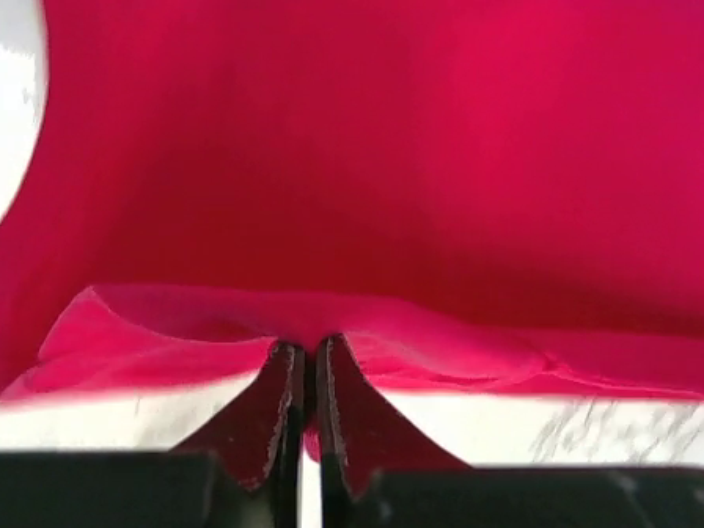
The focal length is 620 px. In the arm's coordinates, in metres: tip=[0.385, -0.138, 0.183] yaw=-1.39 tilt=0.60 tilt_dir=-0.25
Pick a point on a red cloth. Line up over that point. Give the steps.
Red cloth: pixel (486, 131)
Spot straight below the gripper: (235, 214)
Offset right in the image ≈ 0.108 m
Offset up in the image ≈ 0.032 m
Image right, in the arm's axes = (cos(yaw), sin(yaw)) = (cos(-1.39), sin(-1.39)) = (0.180, -0.984)
Image up, in the arm's axes = (-sin(yaw), cos(yaw)) = (0.984, 0.180)
Move = offset right · image right + offset up · image up = 0.108 · (0.180, -0.984) + 0.032 · (0.984, 0.180) = (0.051, -0.101) m
New position = tip + move = (0.385, -0.138) + (0.051, -0.101) = (0.436, -0.239) m
Distance to move = √(0.051² + (-0.101)²) = 0.113 m
Lined up before the move (within 0.02 m)? 0.113 ≥ 0.02, so no
